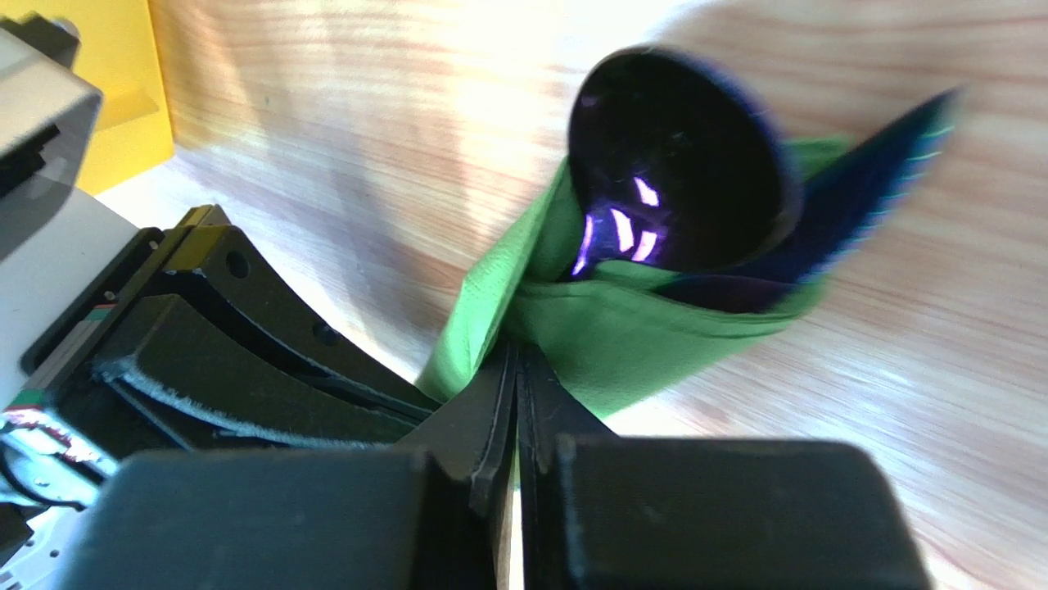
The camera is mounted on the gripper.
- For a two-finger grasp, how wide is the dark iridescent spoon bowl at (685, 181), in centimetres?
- 3.9 centimetres
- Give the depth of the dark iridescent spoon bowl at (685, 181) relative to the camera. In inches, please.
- 3.6 inches
